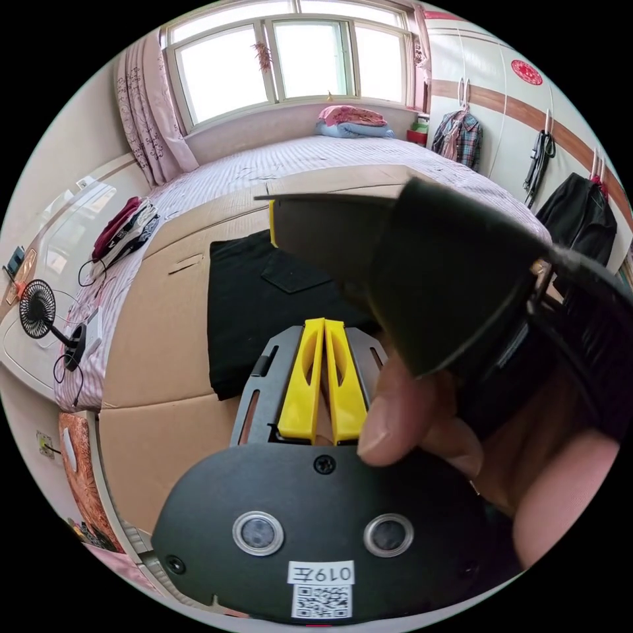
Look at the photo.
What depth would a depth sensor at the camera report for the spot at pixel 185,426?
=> ~8.7 inches
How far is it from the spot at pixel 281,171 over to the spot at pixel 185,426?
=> ~44.4 inches
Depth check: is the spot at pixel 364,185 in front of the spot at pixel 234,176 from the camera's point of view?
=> Yes
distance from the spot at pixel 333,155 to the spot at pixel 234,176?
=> ~25.2 inches
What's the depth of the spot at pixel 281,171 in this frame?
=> ~31.3 inches
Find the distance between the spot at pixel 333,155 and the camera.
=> ~35.7 inches
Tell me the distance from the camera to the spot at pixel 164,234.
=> ~22.3 inches
